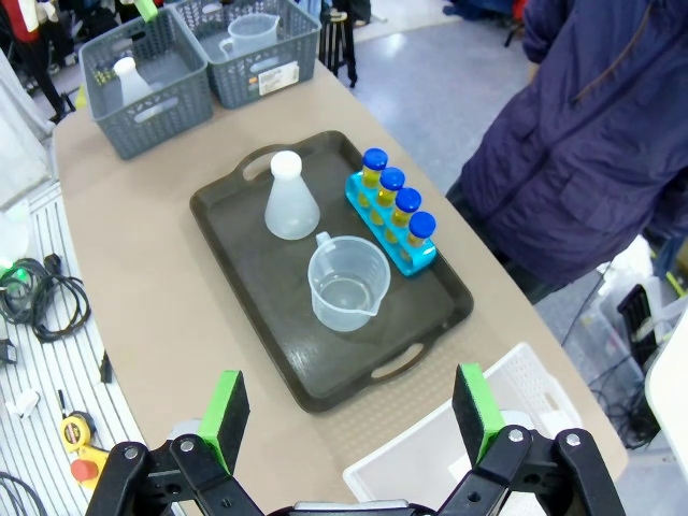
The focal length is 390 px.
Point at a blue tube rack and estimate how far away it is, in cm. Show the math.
Position in the image: (421, 255)
Endpoints: (355, 173), (424, 267)
Size in pixels = sqrt((424 - 355)**2 + (267 - 173)**2) = 117 px
True size ~ 17.4 cm
Depth = focal length * true size / size in pixels = 390 * 17.4 / 117 = 58.0 cm
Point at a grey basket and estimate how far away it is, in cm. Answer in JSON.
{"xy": [163, 47], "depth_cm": 74.6}
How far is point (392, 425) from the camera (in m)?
0.492
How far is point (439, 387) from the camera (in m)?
0.515
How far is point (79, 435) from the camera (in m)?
0.525
